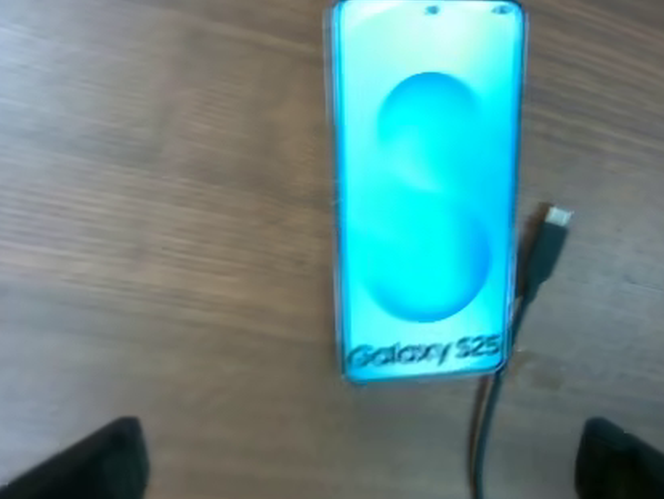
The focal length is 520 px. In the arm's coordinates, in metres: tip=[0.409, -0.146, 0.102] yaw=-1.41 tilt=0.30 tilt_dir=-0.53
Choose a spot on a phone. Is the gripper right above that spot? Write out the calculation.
Phone: at (425, 48)
Where the gripper would land: (309, 283)
Offset right in the picture: about 0.040 m
Offset up in the picture: about 0.087 m
Picture right, in the arm's axes = (cos(yaw), sin(yaw)) = (cos(-1.41), sin(-1.41)) = (0.160, -0.987)
Picture up, in the arm's axes = (-sin(yaw), cos(yaw)) = (0.987, 0.160)
Move = offset right * picture right + offset up * picture up = 0.040 * (0.160, -0.987) + 0.087 * (0.987, 0.160) = (0.092, -0.026) m
New position = tip + move = (0.409, -0.146) + (0.092, -0.026) = (0.501, -0.172) m
Distance to move = sqrt(0.092^2 + (-0.026)^2) = 0.096 m
Lined up (within 0.02 m)? 0.096 >= 0.02, so no
